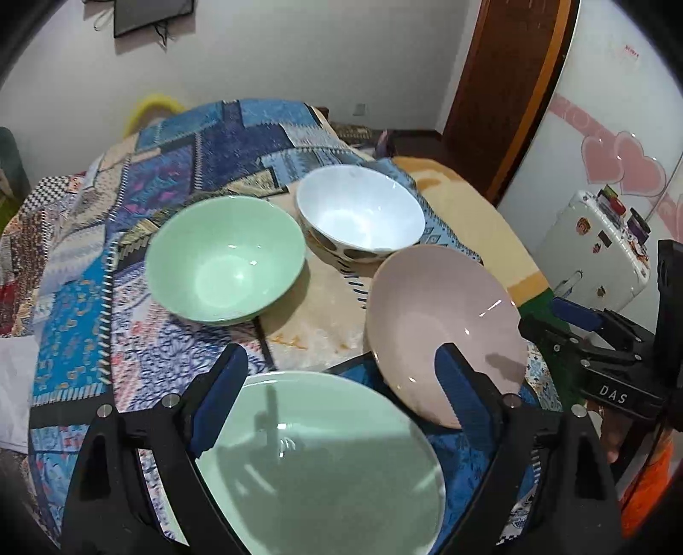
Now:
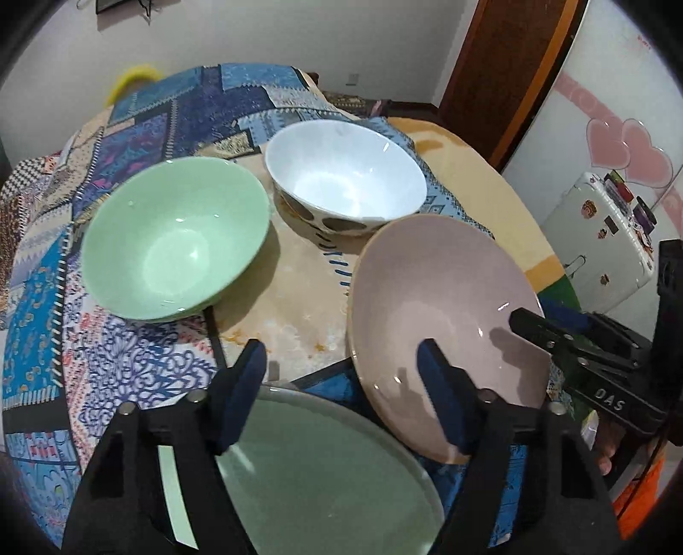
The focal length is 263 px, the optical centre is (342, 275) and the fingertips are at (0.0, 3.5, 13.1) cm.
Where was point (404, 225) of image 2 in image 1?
[408, 254]
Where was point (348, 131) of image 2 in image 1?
[360, 174]
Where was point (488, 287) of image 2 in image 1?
[475, 300]
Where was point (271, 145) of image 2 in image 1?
[300, 188]
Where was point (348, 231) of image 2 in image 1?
[362, 259]
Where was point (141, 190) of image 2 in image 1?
[190, 222]
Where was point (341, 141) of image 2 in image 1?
[355, 183]
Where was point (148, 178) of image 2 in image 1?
[196, 212]
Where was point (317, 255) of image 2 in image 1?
[339, 278]
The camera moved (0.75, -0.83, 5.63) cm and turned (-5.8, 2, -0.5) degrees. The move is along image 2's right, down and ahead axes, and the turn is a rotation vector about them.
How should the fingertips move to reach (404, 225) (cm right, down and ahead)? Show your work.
Same point in image 1: (408, 254)
Lens distortion: small
Corrected for the turn = (408, 254) rotated by (5.8, -2, 0.5) degrees = (399, 228)
Parallax in x = 399 − 404 = -5 px, too small to triangulate
Depth by eye ≈ 15.8 cm
Right of the camera ≈ 3.9 cm
Down from the camera ≈ -3.1 cm
Offset = (right, down, depth) − fingertips = (3.9, -3.1, 15.8) − (0.0, 3.5, 13.1) = (3.9, -6.6, 2.7) cm
Would closing now pinch that exact spot? no
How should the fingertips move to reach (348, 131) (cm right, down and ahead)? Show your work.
Same point in image 1: (360, 174)
Lens distortion: too large to triangulate
Depth by eye ≈ 24.7 cm
Right of the camera ≈ 0.6 cm
Down from the camera ≈ -15.2 cm
Offset = (right, down, depth) − fingertips = (0.6, -15.2, 24.7) − (0.0, 3.5, 13.1) = (0.6, -18.7, 11.6) cm
Would closing now pinch that exact spot? no
